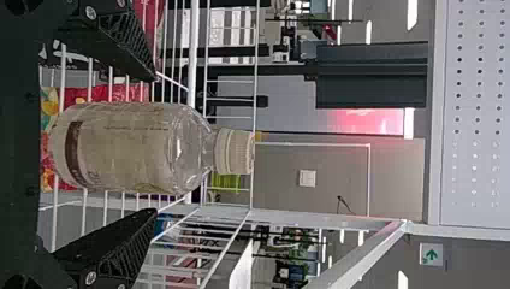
length of the bottle	5.0 inches
the bottle physical width	2.2 inches
estimated depth of the bottle	6.1 inches
